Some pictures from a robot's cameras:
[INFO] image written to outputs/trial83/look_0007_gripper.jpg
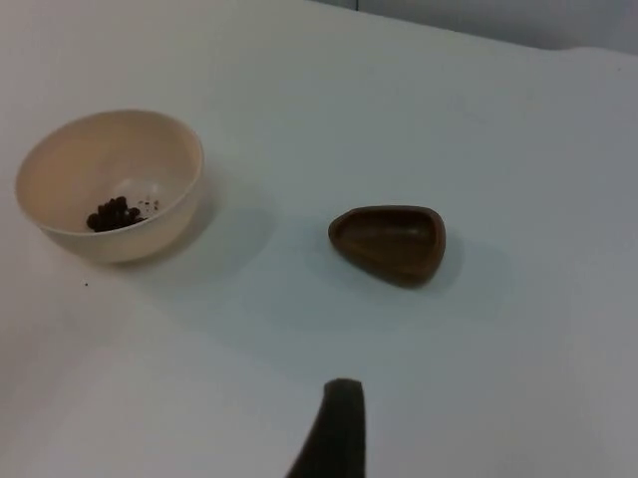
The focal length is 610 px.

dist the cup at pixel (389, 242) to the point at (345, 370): 12.0 cm
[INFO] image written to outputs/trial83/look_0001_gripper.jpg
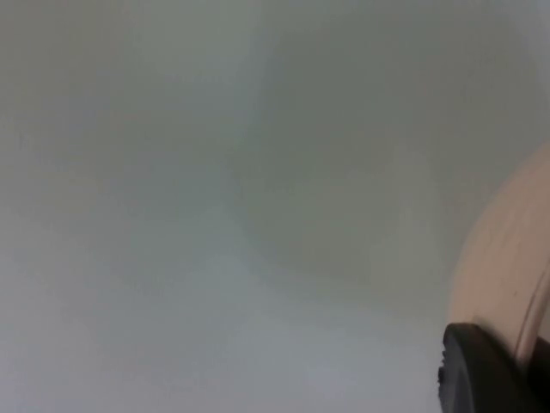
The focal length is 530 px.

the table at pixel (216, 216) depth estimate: 20.7 cm
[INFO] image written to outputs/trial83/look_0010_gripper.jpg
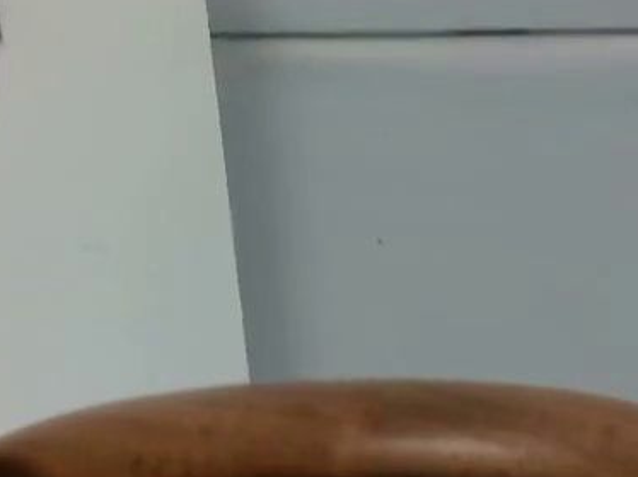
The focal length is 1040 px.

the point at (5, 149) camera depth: 44.2 cm
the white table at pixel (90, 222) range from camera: 48.9 cm
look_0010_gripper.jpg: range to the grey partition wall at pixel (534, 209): 50.7 cm
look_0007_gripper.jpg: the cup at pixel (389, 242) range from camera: 49.8 cm
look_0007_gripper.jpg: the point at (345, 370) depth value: 43.4 cm
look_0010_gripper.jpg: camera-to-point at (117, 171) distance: 50.0 cm
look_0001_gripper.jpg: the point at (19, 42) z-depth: 18.1 cm
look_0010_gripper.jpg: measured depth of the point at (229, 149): 59.4 cm
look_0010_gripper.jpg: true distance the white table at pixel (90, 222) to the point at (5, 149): 6.1 cm
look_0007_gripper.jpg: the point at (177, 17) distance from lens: 75.8 cm
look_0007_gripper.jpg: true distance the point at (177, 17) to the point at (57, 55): 15.1 cm
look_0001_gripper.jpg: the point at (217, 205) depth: 20.6 cm
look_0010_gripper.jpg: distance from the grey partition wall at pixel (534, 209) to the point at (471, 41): 8.5 cm
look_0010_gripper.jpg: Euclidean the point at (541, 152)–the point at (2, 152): 24.4 cm
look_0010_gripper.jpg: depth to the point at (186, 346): 56.0 cm
